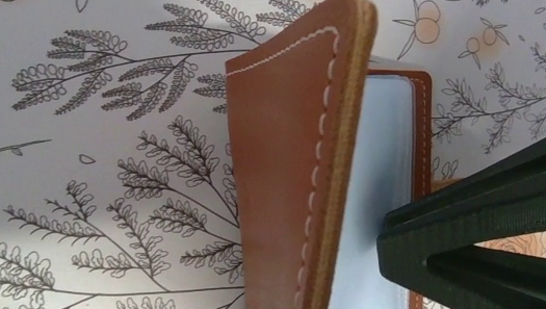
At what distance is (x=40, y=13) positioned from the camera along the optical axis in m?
0.117

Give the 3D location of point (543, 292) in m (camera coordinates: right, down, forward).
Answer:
(0.082, 0.042, 0.135)

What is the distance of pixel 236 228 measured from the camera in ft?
0.472

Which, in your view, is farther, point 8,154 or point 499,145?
point 499,145

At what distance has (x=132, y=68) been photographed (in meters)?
0.127

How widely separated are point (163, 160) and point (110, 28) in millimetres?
40

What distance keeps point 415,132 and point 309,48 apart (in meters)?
0.099

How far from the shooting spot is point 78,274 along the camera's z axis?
0.416 ft

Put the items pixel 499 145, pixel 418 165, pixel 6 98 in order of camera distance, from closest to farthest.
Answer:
1. pixel 6 98
2. pixel 418 165
3. pixel 499 145

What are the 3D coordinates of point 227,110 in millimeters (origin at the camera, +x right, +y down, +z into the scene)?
(-14, -13, 139)

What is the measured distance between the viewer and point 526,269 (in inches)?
5.54

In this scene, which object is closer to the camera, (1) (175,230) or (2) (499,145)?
(1) (175,230)

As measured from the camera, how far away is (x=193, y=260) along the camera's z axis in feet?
0.457

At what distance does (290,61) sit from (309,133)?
1.8 cm

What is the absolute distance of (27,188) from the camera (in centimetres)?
12.0

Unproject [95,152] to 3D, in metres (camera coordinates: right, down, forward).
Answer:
(-0.050, 0.000, 0.126)

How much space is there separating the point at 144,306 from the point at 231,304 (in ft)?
0.092

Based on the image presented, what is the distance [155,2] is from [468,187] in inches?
4.26

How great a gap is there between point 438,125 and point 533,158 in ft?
0.137

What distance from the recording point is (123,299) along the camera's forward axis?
132 mm

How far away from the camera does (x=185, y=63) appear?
0.133 meters

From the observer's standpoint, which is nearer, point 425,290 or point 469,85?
point 425,290

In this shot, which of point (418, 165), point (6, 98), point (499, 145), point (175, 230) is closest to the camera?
point (6, 98)
